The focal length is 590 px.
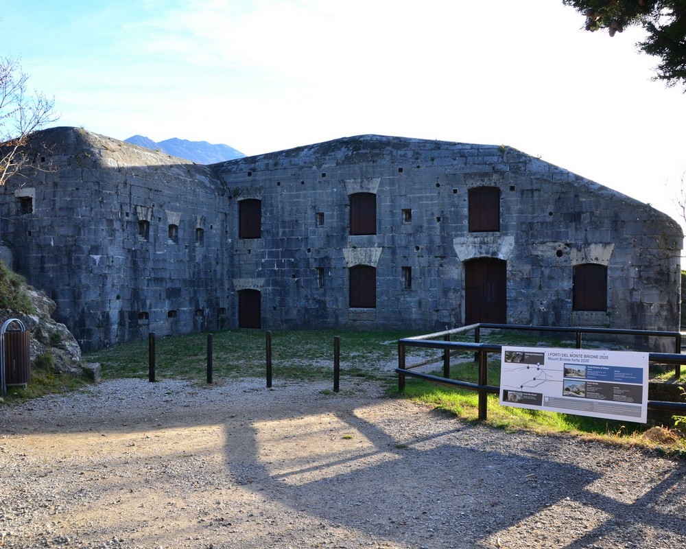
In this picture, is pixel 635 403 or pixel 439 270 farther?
pixel 439 270

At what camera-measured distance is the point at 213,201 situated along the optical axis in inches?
739

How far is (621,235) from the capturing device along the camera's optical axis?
49.7 ft

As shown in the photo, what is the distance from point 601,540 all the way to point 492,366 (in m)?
8.09

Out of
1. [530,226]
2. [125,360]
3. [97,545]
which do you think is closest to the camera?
[97,545]

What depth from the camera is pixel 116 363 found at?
11938 millimetres

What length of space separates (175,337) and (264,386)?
818cm

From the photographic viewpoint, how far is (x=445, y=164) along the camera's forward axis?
17156 mm

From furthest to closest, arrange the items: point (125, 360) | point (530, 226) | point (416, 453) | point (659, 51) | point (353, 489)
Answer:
point (530, 226), point (125, 360), point (659, 51), point (416, 453), point (353, 489)

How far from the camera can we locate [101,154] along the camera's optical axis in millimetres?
14789

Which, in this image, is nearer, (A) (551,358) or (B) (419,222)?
(A) (551,358)

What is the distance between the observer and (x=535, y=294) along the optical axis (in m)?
16.1

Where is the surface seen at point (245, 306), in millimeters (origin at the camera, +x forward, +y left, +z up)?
(19562, 3217, -1057)

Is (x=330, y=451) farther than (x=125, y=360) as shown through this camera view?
No

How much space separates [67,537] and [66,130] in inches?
516

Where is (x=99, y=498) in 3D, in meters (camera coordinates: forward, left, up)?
(4.43, 1.83, -1.68)

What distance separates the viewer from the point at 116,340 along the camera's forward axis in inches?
583

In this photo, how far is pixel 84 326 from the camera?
555 inches

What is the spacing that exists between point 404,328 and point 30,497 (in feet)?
45.1

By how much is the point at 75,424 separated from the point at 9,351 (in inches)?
79.8

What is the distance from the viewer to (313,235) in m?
18.6

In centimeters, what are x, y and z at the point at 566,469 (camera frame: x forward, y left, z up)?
(486, -184, -160)

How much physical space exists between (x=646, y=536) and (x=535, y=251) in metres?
13.2
